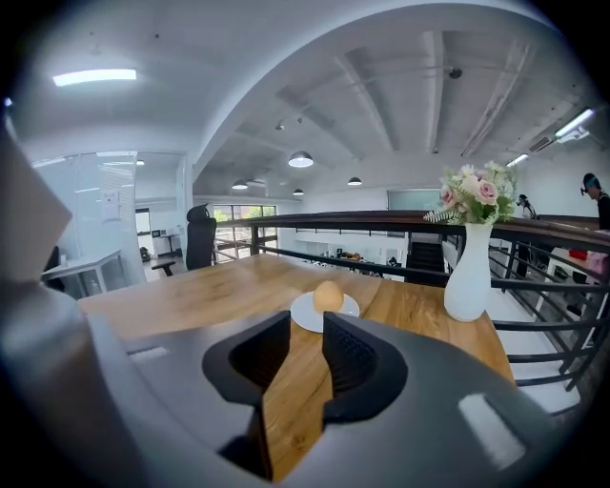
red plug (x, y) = no red plug visible
the surface at (417, 204) observed depth = 4.65 m
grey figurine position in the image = not in this picture
farther item, the surface at (289, 260) vs the food = the surface at (289, 260)
